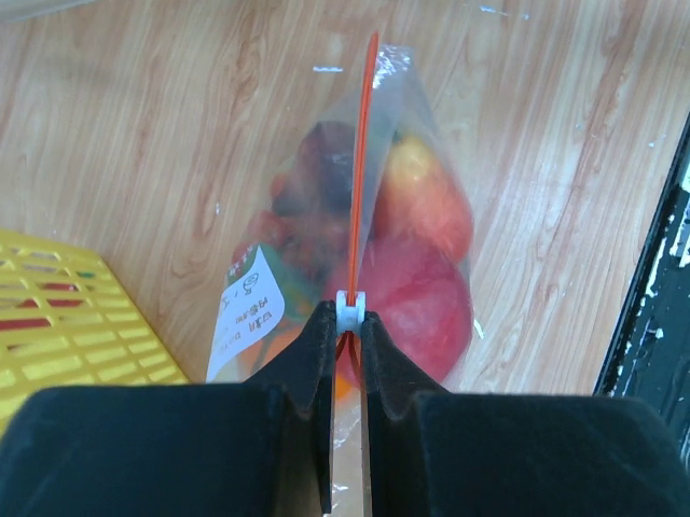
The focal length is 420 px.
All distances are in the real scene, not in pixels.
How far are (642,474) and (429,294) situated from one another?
158 millimetres

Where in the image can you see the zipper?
[358,184]

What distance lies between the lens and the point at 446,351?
19.0 cm

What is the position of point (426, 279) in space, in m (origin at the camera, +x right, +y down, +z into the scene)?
(0.034, 0.008, 0.189)

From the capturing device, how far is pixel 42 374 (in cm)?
23.0

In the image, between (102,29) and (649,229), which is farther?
(102,29)

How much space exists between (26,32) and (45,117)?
0.275ft

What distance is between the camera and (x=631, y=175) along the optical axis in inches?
13.25

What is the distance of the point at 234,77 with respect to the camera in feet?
1.229

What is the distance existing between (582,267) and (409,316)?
23.0 cm

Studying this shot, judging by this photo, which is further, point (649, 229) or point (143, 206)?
point (143, 206)

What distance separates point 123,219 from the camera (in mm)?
386

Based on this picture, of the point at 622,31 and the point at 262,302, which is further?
the point at 622,31

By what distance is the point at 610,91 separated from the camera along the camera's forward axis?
33.9 centimetres

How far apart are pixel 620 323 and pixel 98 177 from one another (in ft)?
1.556

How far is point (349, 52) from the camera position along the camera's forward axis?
0.363 meters

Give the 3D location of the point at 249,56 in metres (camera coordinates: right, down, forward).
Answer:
(-0.091, -0.184, 0.373)

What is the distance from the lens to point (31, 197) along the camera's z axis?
1.299 ft
